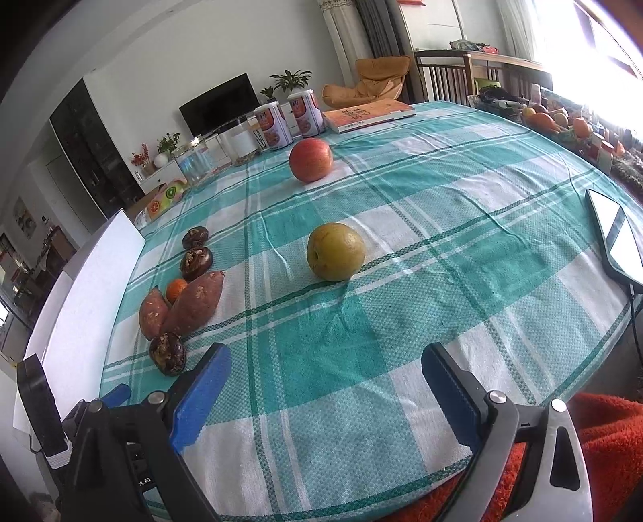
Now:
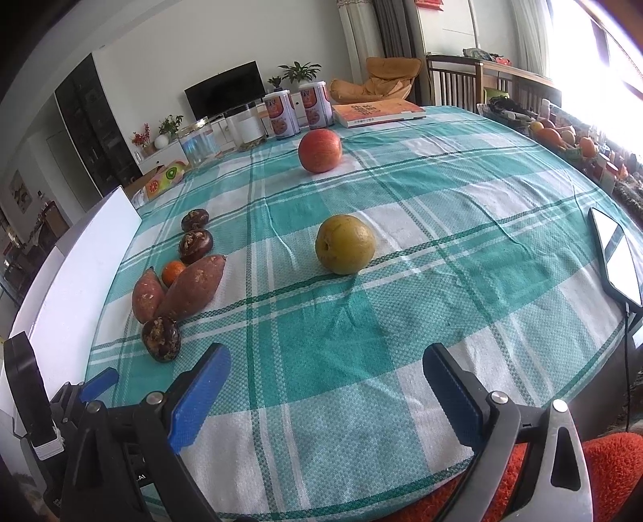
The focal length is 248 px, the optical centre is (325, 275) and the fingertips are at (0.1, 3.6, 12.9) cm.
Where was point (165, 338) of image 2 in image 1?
[171, 353]
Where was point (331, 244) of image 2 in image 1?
[320, 253]
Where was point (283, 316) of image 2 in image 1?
[280, 326]
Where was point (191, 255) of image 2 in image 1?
[193, 272]
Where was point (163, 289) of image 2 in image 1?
[168, 306]
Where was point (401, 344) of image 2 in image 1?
[394, 346]
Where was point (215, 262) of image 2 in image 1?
[214, 278]
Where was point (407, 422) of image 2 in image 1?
[402, 423]
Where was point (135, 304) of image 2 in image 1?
[142, 322]
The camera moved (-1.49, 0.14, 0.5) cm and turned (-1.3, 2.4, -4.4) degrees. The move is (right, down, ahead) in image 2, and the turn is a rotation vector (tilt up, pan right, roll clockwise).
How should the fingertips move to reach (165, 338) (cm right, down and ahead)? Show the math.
Same point in image 1: (171, 353)
Lens distortion: too large to triangulate
Depth by eye ~ 17.4 cm
Right of the camera ~ -13.6 cm
Down from the camera ~ 5.3 cm
From the fingertips = (right, down, depth) - fingertips = (-13.6, 5.3, 17.4) - (0.1, 3.6, 12.9) = (-13.7, 1.7, 4.5) cm
Would the fingertips close on that exact spot? no
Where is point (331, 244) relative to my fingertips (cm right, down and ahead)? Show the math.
Same point in image 1: (320, 253)
Lens distortion: small
Corrected for the turn = (320, 253) rotated by (1.3, -2.4, 4.4) degrees = (312, 247)
Shift in x = 312 - 331 = -19 px
Pixels from centre = 312 - 325 = -13 px
Depth = (focal length * move right - pixels from centre * move ahead) / shift = (248 * (-1.49) - (-13) * 0.5) / (-19) = (-369.52 - (-6.5)) / (-19) = -363.02 / (-19) = 19.1 cm
Right of the camera = (x - centre x) * depth / focal length = (331 - 325) * 19.1 / 248 = 0.5 cm
Down from the camera = (y - centre y) * depth / focal length = (244 - 275) * 19.1 / 248 = -2.4 cm
From the fingertips = (right, down, depth) - fingertips = (0.5, -2.4, 19.1) - (0.1, 3.6, 12.9) = (0.4, -6.0, 6.2) cm
Would the fingertips close on that exact spot? no
